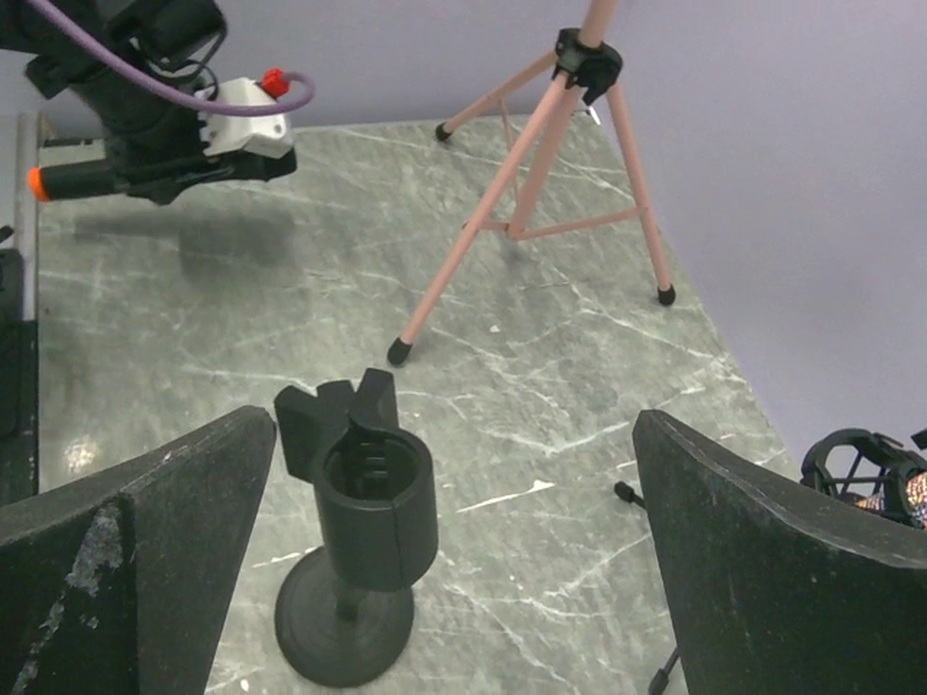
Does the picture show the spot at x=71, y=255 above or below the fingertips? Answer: In the picture, the spot at x=71, y=255 is above the fingertips.
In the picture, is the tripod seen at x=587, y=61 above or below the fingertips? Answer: In the picture, the tripod seen at x=587, y=61 is above the fingertips.
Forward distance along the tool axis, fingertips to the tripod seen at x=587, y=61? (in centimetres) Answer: The tripod seen at x=587, y=61 is 42.0 cm ahead.
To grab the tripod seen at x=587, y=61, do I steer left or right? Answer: Right, no doubt.
